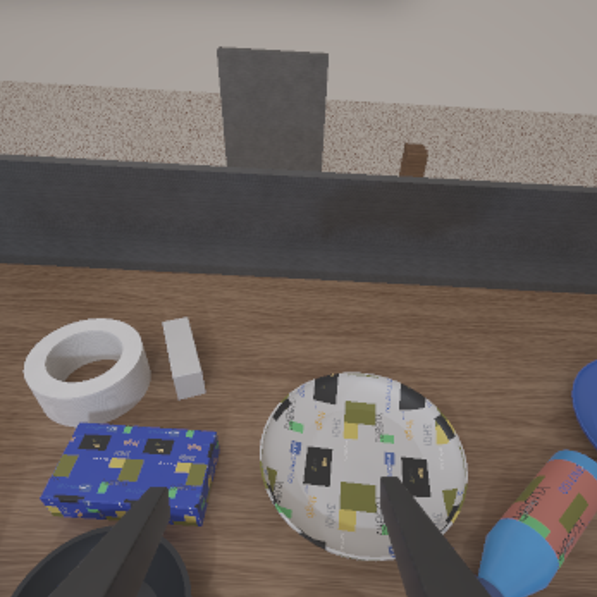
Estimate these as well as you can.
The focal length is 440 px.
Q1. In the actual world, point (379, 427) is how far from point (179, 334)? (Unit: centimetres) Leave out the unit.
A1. 24.8

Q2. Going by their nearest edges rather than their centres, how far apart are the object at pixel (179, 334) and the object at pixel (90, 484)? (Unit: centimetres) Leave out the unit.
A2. 5.8

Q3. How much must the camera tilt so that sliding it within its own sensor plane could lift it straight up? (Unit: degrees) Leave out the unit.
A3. 39

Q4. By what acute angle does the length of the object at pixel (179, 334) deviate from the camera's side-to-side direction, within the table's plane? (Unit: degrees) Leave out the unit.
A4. 71

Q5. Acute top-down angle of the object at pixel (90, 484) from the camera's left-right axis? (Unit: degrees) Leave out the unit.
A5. 4

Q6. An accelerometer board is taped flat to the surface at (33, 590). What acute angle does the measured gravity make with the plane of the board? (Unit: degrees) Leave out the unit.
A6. 32

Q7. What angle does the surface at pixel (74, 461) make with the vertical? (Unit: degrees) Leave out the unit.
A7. 90

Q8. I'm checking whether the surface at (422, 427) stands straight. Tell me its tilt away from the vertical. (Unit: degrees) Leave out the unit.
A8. 67

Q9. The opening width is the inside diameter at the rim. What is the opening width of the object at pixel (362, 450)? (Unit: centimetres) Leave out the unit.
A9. 19.3

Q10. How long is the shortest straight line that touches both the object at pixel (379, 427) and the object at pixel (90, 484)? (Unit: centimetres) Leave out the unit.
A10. 4.2

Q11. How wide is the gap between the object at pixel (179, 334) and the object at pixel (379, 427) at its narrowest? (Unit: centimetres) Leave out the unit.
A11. 8.8

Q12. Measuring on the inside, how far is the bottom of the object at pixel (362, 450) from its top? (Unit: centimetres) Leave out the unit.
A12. 2.2

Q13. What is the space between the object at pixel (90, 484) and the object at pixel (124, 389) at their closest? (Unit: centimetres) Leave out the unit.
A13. 1.9

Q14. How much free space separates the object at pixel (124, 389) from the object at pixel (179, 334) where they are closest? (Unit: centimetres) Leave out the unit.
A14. 2.5

